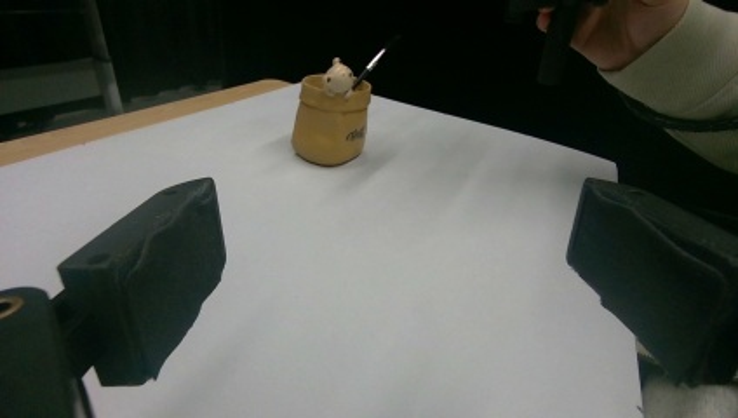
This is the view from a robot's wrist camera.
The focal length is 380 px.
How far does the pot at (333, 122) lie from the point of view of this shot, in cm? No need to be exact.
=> 38 cm from the camera.
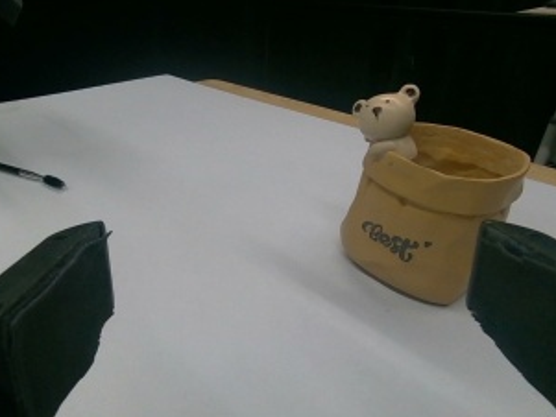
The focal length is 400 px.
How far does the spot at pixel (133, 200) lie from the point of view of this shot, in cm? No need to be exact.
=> 31 cm from the camera.
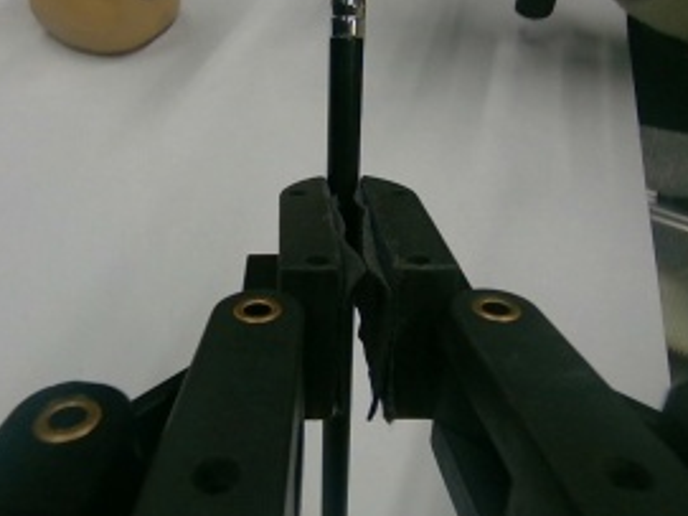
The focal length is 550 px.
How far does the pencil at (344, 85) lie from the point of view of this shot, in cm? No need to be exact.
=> 9 cm from the camera.
